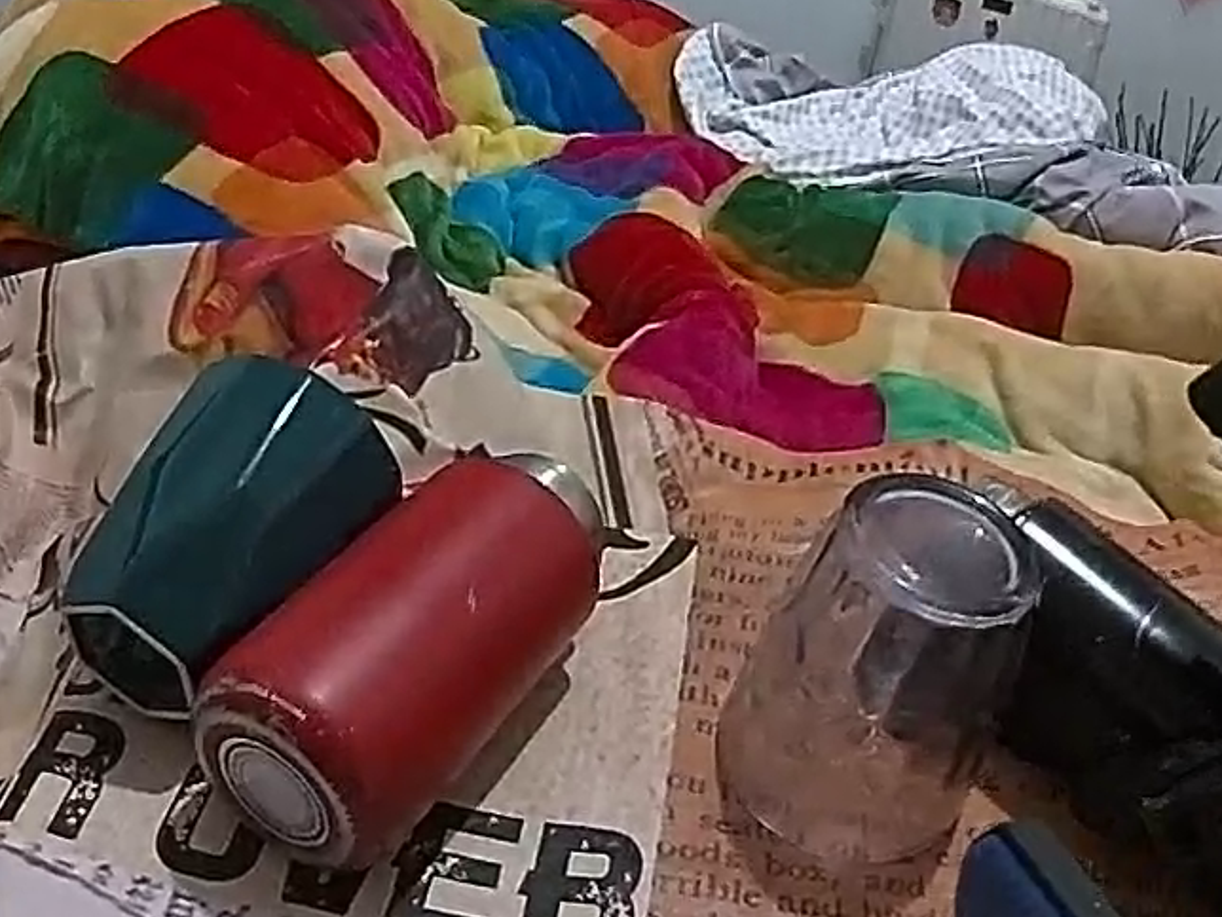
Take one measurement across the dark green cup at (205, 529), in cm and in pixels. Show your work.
Actual span ~ 10.1 cm
Edges: (77, 658), (344, 391)
Span in the image = sqrt((344 - 77)**2 + (658 - 391)**2) = 378 px
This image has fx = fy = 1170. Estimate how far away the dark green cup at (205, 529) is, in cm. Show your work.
Depth = focal length * actual span / span in the image = 1170 * 10.1 / 378 = 31.3 cm
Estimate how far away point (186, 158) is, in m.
0.645
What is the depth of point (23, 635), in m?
0.477
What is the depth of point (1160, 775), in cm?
24.4
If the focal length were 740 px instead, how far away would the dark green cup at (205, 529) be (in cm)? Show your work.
Depth = focal length * actual span / span in the image = 740 * 10.1 / 378 = 19.8 cm
